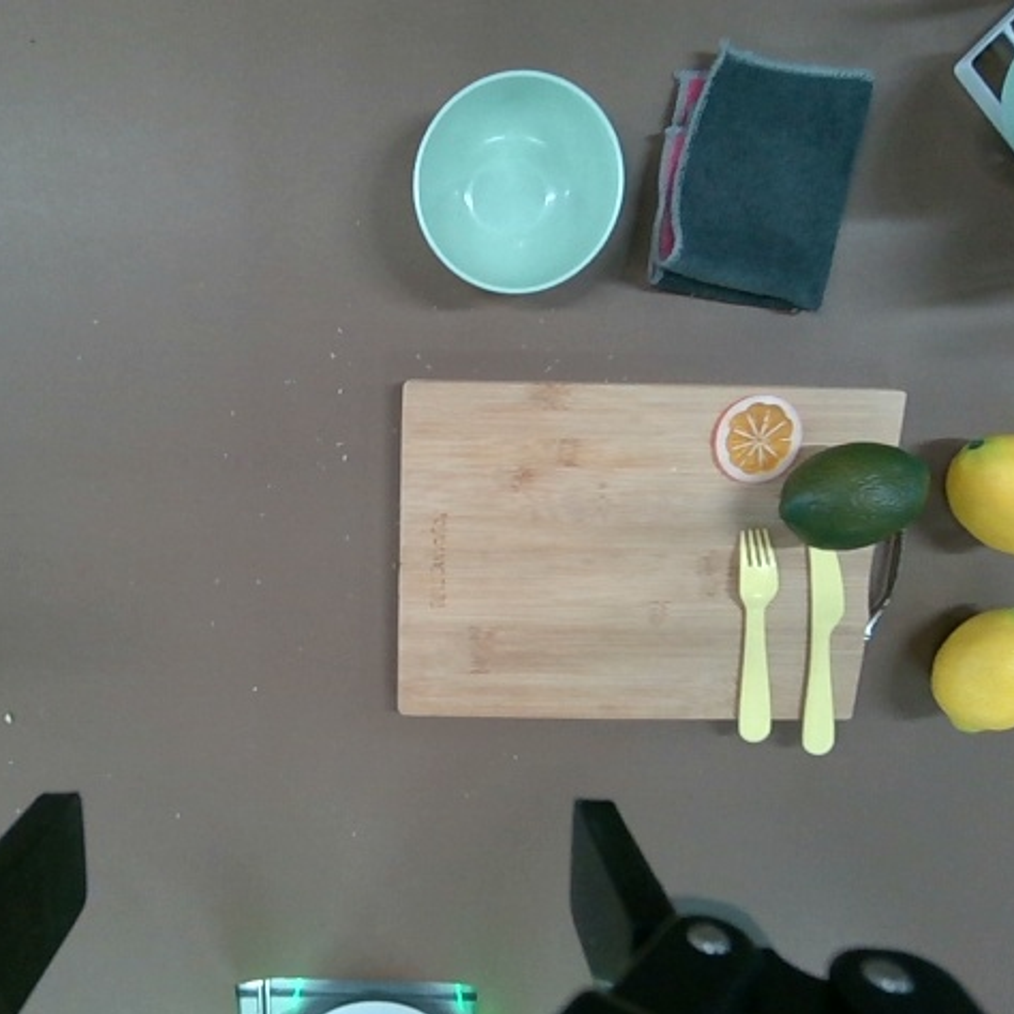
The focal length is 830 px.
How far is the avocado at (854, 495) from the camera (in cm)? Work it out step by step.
True span: about 6.4 cm
Opposite edges: (854, 443), (854, 548)
Span in pixels = 548 - 443 = 105 px
Distance = focal length * true span / span in pixels = 830 * 6.4 / 105 = 50.6 cm
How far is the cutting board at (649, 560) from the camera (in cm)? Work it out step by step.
True span: about 23.5 cm
Opposite edges: (647, 717), (652, 385)
Span in pixels = sqrt((652 - 647)^2 + (717 - 385)^2) = 332 px
Distance = focal length * true span / span in pixels = 830 * 23.5 / 332 = 58.8 cm
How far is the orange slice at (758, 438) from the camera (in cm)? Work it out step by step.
True span: about 5.6 cm
Opposite edges: (758, 396), (758, 482)
Span in pixels = 482 - 396 = 86 px
Distance = focal length * true span / span in pixels = 830 * 5.6 / 86 = 54.0 cm
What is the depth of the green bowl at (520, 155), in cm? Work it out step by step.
True span: about 12.0 cm
Opposite edges: (518, 71), (518, 292)
Span in pixels = 292 - 71 = 221 px
Distance = focal length * true span / span in pixels = 830 * 12.0 / 221 = 45.1 cm
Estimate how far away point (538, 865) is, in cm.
64.0
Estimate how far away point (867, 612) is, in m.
0.57
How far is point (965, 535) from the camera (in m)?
0.57
